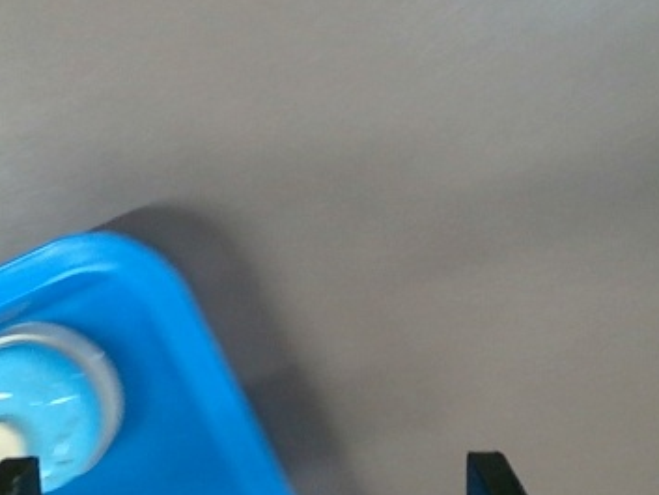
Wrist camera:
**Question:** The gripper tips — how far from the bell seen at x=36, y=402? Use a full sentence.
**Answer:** The bell seen at x=36, y=402 is located 126 mm from the end effector's fingertips.

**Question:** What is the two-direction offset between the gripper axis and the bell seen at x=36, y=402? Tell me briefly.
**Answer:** It's 83 mm to the left and 22 mm down.

